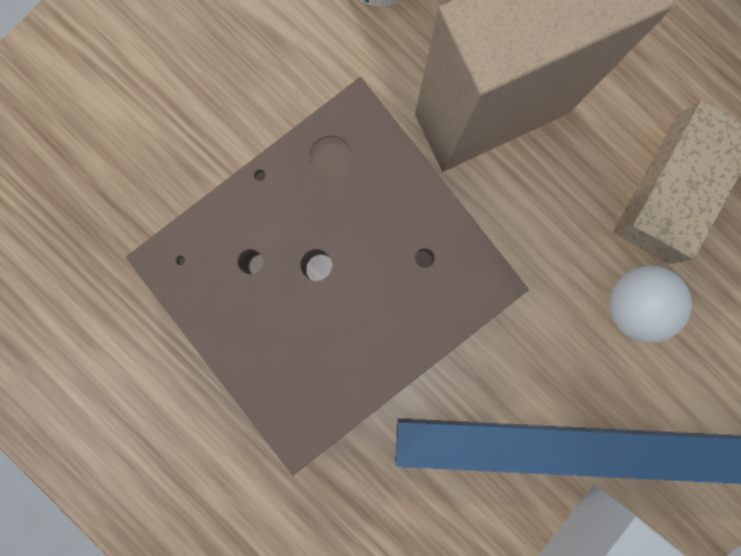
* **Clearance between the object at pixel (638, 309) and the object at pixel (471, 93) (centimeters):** 9.7 centimetres
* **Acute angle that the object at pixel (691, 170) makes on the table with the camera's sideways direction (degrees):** 61°
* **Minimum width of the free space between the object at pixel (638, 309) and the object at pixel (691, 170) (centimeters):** 0.9 centimetres
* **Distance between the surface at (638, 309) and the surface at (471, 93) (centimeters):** 16.8 centimetres
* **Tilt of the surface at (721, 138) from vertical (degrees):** 90°
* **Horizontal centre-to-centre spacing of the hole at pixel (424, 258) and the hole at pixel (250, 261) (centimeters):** 9.3 centimetres
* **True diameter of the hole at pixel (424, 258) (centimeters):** 1.1 centimetres
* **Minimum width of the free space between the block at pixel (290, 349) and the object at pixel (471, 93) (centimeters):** 1.0 centimetres
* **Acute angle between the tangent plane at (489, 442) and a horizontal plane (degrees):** 0°
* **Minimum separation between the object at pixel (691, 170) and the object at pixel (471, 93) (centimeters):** 5.6 centimetres
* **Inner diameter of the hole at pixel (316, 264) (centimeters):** 1.7 centimetres
